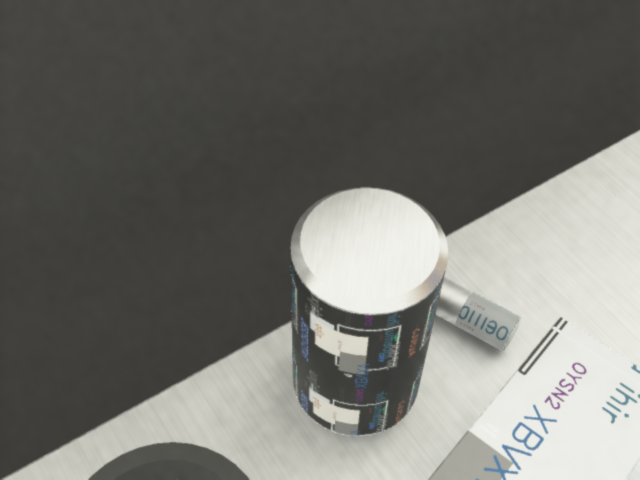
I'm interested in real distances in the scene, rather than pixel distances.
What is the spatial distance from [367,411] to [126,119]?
20.8 centimetres

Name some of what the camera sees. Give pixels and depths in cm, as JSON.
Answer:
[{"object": "can", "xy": [363, 307], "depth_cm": 34.2}]

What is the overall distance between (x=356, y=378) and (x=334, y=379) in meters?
0.012

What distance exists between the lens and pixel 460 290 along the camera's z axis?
1.532ft

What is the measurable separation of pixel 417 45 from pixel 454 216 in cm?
24.4

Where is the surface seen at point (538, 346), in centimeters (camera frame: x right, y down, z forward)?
(9.8, 4.8, 38.7)

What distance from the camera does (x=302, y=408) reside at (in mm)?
441

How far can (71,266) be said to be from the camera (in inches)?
21.13

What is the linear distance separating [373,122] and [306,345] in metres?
0.268

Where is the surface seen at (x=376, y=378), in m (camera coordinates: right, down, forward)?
(0.025, 0.062, 0.385)

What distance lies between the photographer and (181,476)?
16.43 inches

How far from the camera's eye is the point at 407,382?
404 millimetres

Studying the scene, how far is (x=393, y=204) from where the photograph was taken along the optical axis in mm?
371

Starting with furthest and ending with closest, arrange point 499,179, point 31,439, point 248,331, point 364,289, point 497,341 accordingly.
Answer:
1. point 499,179
2. point 248,331
3. point 31,439
4. point 497,341
5. point 364,289

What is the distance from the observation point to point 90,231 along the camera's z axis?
524 millimetres

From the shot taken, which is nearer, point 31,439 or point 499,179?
point 31,439

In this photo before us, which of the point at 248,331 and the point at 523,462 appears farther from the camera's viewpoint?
the point at 248,331

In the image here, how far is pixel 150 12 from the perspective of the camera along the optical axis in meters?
0.437
